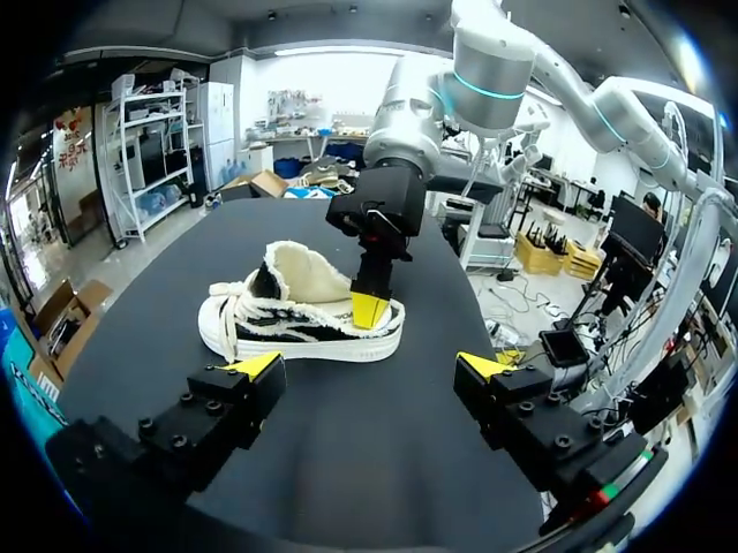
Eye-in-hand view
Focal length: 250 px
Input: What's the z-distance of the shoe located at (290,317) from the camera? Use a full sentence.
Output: From the lens, the shoe located at (290,317) is about 22cm away.
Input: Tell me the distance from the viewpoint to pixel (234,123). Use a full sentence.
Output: The camera sees pixel (234,123) at a depth of 332cm.
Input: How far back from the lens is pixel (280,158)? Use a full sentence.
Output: Pixel (280,158) sits 399cm from the camera.
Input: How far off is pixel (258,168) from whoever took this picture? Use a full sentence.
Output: The estimated depth of pixel (258,168) from the camera is 309cm.
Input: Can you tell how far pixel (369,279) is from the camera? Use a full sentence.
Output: The range from the camera to pixel (369,279) is 25cm.
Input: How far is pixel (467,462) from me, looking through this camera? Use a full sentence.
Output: The distance between the lens and pixel (467,462) is 17cm.
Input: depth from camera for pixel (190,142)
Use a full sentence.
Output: Seen from the camera, pixel (190,142) lies at a depth of 255cm.
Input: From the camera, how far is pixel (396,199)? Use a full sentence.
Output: The distance from the camera to pixel (396,199) comes out to 24cm.
